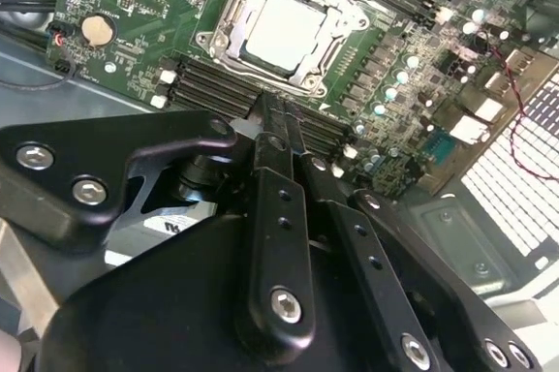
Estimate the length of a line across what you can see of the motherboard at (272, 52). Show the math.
True span: about 32.3 cm
Edge pixels: (70, 52), (543, 52)
Span in the image = 543 - 70 = 473 px
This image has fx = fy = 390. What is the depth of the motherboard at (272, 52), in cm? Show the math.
Distance from the camera = focal length * true span / span in the image = 390 * 32.3 / 473 = 26.6 cm
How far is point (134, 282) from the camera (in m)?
0.062
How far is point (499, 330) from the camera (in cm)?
8.3
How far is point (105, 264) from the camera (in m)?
0.070
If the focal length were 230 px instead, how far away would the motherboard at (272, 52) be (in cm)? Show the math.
Distance from the camera = focal length * true span / span in the image = 230 * 32.3 / 473 = 15.7 cm
